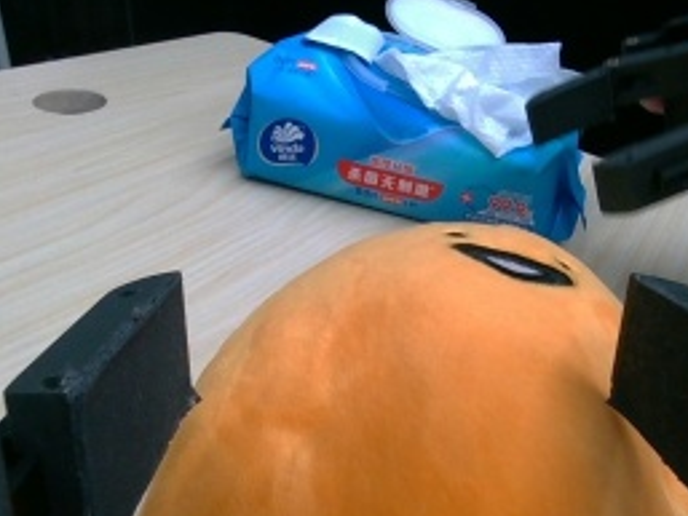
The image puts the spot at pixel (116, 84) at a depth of 46 centimetres.
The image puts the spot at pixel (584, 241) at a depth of 35 centimetres.
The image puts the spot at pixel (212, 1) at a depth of 145 centimetres.
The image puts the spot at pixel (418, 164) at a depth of 32 centimetres.
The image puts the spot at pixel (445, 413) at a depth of 8 centimetres.
